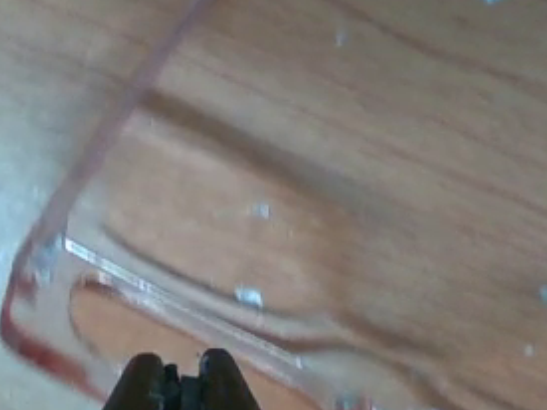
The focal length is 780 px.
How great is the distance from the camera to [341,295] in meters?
0.16

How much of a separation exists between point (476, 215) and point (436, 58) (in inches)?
1.24

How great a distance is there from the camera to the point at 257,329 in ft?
0.52

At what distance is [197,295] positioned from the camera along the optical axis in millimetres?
154

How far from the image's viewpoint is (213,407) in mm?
79

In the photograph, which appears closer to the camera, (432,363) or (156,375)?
(156,375)

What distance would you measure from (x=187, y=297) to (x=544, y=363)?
2.82 inches

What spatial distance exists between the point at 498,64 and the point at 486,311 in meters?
0.05

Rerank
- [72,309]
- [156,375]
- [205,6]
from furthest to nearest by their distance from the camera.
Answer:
[72,309] > [205,6] > [156,375]

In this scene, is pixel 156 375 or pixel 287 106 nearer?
pixel 156 375

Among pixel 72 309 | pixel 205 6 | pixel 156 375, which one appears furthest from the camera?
pixel 72 309

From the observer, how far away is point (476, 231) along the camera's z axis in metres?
0.15

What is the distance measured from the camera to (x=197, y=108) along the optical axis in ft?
0.45

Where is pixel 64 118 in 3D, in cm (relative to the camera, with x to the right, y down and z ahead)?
(-3.8, -1.5, 13.6)

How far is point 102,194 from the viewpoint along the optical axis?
0.14 meters

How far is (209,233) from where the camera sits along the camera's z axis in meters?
0.15

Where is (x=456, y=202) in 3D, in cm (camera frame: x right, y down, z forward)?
(3.3, -0.1, 14.9)

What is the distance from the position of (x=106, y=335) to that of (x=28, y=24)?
0.209 feet

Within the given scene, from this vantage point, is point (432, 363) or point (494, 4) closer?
point (494, 4)

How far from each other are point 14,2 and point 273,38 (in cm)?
4.5

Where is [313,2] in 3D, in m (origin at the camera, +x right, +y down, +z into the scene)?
(0.007, -0.034, 0.131)

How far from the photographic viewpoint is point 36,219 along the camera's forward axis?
14.4cm

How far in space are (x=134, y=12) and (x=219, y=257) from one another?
49 mm
